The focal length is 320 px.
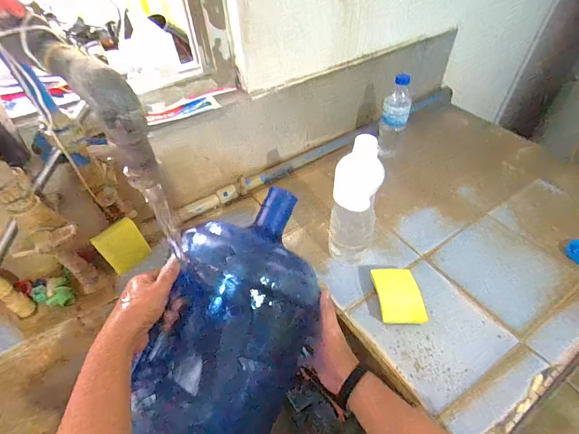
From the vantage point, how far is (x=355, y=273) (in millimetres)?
613

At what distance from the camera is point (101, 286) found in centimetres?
60.5

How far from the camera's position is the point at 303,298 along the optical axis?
470 millimetres

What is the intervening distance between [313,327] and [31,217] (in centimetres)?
41.8

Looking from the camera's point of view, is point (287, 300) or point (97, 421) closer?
point (97, 421)

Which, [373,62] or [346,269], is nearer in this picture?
[346,269]

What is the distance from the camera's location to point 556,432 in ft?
3.486

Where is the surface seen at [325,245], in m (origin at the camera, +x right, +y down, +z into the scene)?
(0.073, 0.058, 0.654)

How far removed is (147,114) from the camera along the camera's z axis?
23.43 inches

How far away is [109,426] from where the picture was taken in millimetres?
290

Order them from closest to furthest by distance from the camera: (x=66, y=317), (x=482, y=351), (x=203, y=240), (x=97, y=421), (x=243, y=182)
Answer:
(x=97, y=421)
(x=203, y=240)
(x=482, y=351)
(x=66, y=317)
(x=243, y=182)

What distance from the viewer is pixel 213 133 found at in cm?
66.1

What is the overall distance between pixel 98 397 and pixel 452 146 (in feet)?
3.728

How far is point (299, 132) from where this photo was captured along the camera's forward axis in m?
0.791

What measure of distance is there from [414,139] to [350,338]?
0.906 meters

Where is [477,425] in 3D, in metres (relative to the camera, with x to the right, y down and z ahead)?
(0.252, 0.279, 0.434)

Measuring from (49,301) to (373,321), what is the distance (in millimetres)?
564

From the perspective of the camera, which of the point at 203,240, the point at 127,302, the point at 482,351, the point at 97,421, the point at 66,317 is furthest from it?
the point at 66,317

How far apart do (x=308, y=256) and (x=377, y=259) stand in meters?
0.135

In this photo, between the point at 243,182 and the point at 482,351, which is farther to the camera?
the point at 243,182

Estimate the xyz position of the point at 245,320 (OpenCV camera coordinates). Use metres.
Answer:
(-0.061, 0.143, 0.448)

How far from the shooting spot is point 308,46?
67.8 centimetres

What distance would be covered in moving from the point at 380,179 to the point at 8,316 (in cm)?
67.4
